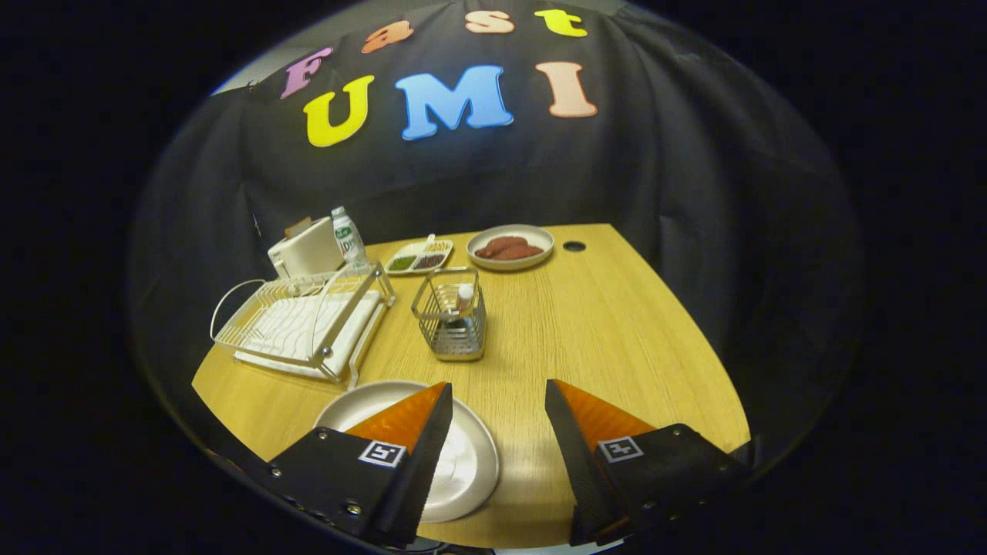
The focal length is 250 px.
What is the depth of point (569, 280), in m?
0.44
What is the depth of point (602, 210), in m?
0.78
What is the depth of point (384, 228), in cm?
80.1
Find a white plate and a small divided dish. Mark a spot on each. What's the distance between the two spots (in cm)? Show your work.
White plate: at (536, 236), depth ≈ 60.7 cm
Small divided dish: at (419, 257), depth ≈ 58.6 cm
Difference in the image plane ≈ 28.9 cm
Depth difference = 60.7 − 58.6 = 2.1 cm
Distance = √(difference in the image plane² + depth difference²) = √(28.9² + 2.1²) = 29.0 cm
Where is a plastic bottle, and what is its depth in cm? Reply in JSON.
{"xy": [344, 228], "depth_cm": 50.0}
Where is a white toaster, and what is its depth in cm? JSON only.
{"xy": [306, 255], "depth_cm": 47.3}
